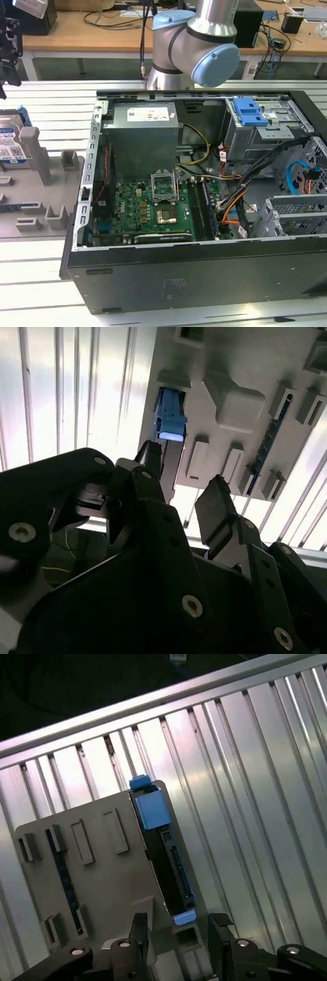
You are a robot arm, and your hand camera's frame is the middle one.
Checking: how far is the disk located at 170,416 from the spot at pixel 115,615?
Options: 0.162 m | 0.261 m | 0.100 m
0.162 m
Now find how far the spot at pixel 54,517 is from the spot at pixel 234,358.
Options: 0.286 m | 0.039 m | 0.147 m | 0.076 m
0.286 m
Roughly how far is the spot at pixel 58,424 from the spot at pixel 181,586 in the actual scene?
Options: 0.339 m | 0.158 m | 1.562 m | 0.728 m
0.339 m
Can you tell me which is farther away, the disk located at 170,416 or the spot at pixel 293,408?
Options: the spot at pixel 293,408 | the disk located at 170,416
the spot at pixel 293,408
